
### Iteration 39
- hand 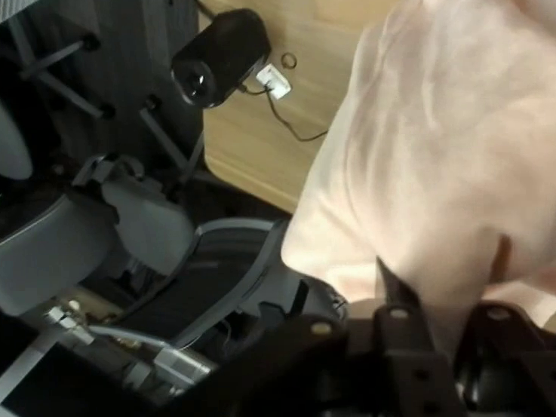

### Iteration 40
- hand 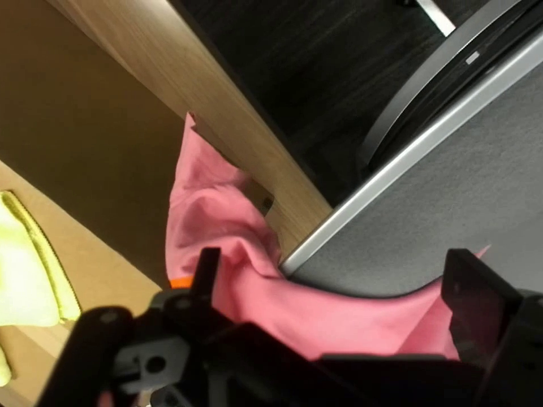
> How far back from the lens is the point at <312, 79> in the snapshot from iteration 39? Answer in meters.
1.047 m
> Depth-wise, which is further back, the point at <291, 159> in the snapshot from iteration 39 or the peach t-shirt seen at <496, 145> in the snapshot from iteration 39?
The point at <291, 159> in the snapshot from iteration 39
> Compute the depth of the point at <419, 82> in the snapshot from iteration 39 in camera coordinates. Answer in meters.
0.134 m
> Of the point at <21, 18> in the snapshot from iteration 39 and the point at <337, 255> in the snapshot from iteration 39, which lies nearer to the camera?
The point at <337, 255> in the snapshot from iteration 39
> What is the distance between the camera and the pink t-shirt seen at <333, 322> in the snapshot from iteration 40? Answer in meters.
0.226 m
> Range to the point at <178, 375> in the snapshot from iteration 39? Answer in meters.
2.812 m
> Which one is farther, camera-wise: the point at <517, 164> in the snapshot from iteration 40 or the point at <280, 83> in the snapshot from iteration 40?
The point at <280, 83> in the snapshot from iteration 40
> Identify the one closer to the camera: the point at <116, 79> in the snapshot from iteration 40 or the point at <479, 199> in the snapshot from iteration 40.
The point at <479, 199> in the snapshot from iteration 40
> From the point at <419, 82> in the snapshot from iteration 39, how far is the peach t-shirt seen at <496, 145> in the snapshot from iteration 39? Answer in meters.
0.024 m
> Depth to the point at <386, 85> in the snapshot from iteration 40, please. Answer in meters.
1.226 m
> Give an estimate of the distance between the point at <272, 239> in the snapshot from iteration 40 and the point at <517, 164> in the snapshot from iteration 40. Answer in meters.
0.134 m
